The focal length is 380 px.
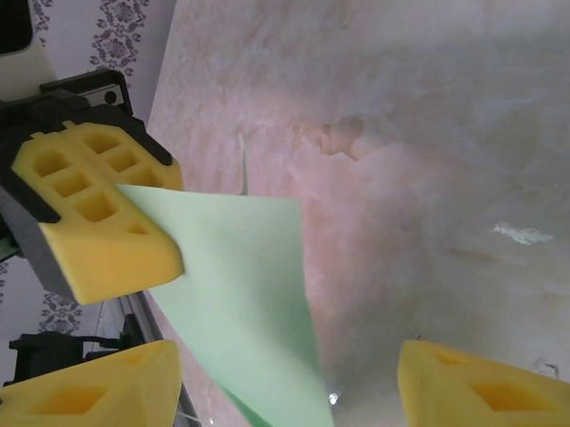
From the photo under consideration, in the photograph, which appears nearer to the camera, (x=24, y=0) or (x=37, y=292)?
(x=24, y=0)

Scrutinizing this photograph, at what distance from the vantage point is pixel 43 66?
143 mm

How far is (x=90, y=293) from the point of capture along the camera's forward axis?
10.3 cm

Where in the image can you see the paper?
(241,289)

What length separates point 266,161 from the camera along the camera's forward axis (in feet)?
1.01

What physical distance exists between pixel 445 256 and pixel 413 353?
0.315 feet

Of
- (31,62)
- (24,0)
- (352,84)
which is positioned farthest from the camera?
(352,84)

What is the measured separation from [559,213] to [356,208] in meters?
0.10

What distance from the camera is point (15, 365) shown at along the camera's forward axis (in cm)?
37.8

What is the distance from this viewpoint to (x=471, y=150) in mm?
165

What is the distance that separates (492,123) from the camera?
15.9 cm

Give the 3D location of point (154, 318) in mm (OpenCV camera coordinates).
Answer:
(-175, 141, 504)

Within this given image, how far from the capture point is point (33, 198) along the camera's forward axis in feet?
0.34

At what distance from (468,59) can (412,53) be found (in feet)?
0.12

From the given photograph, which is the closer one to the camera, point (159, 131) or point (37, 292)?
point (159, 131)

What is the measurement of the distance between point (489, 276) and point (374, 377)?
79 mm

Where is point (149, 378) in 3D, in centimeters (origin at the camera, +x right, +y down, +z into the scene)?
(-2.7, 3.3, 7.5)

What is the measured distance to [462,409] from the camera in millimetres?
61
